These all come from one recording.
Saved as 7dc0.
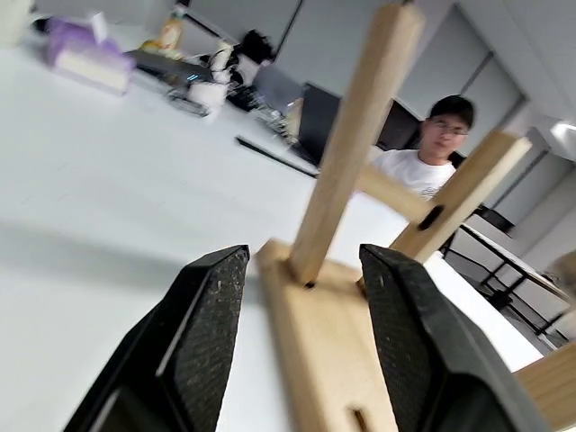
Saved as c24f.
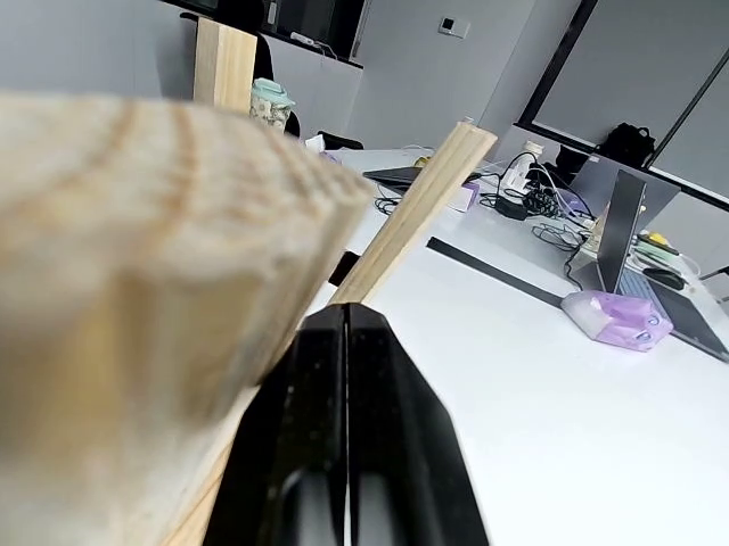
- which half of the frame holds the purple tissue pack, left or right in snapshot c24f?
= right
